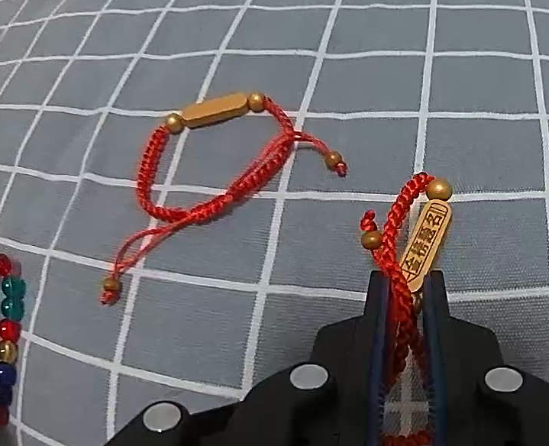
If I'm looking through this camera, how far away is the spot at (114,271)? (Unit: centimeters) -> 17.1 cm
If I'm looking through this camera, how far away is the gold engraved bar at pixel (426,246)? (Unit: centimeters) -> 12.2 cm
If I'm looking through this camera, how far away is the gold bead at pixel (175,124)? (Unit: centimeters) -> 19.4 cm
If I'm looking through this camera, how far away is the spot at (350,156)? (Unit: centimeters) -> 17.4 cm
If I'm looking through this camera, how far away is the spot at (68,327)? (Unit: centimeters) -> 17.0 cm
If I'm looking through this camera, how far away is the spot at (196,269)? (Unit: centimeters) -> 16.8 cm
